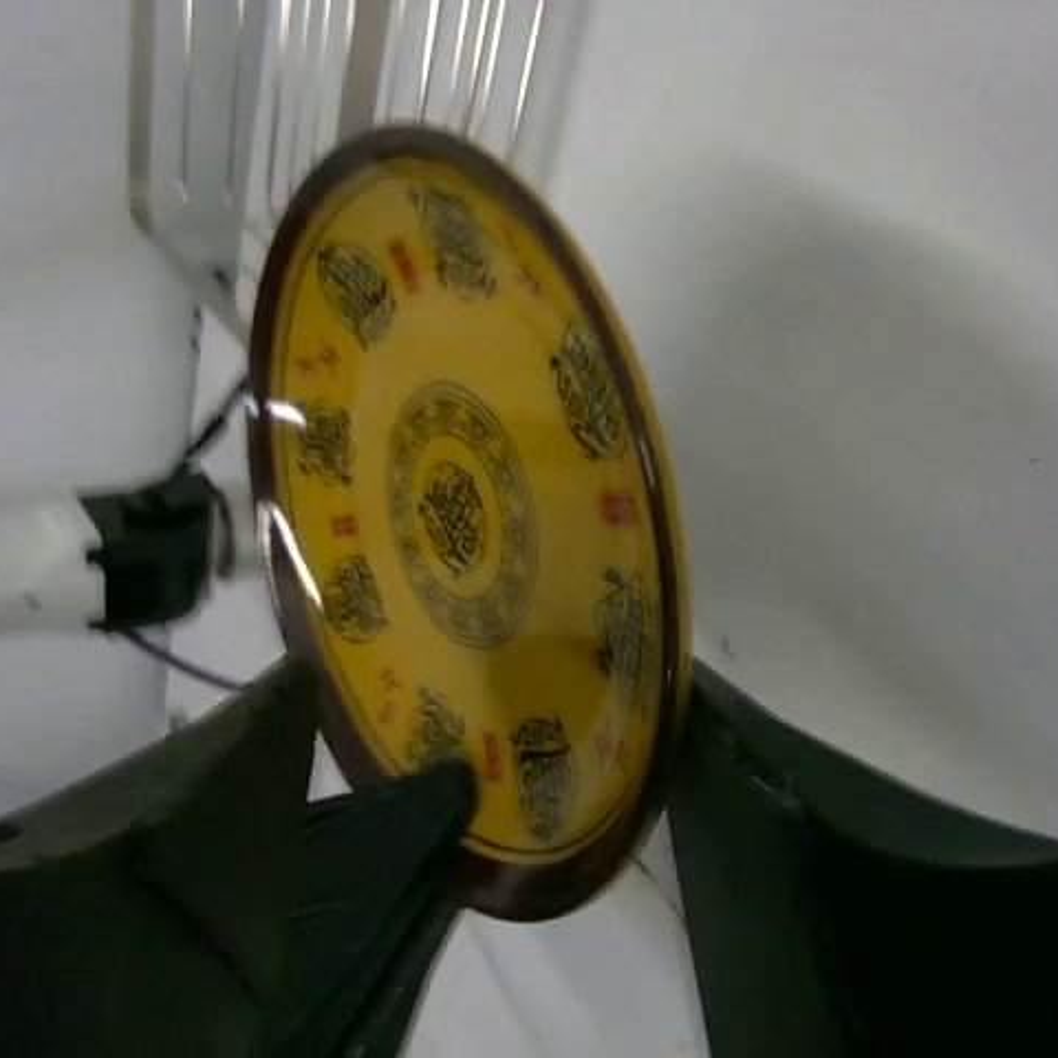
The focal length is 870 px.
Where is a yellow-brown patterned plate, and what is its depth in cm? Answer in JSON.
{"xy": [466, 490], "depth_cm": 16.5}
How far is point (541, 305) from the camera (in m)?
0.128
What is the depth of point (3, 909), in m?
0.051
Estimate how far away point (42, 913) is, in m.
0.055
